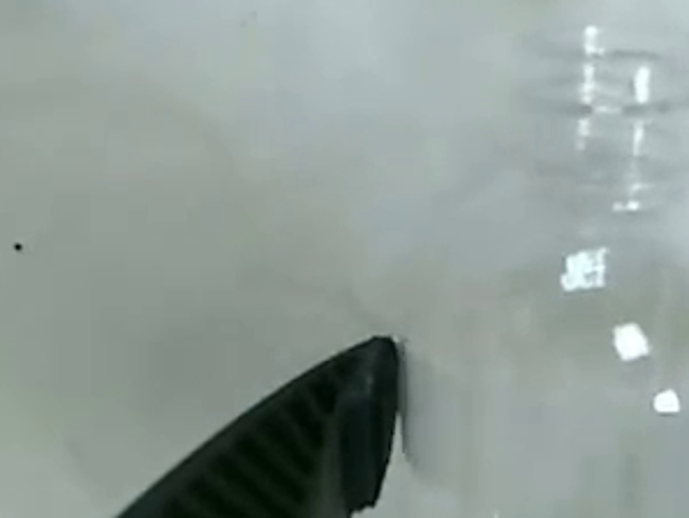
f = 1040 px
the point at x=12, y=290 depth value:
145 mm
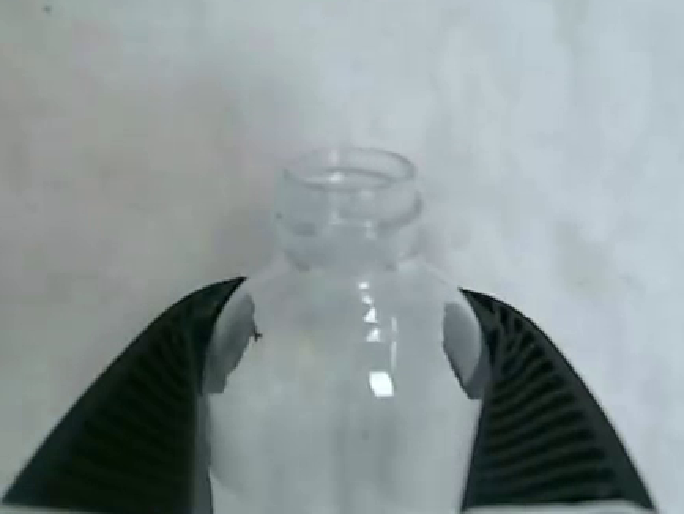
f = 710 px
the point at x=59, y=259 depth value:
149 mm
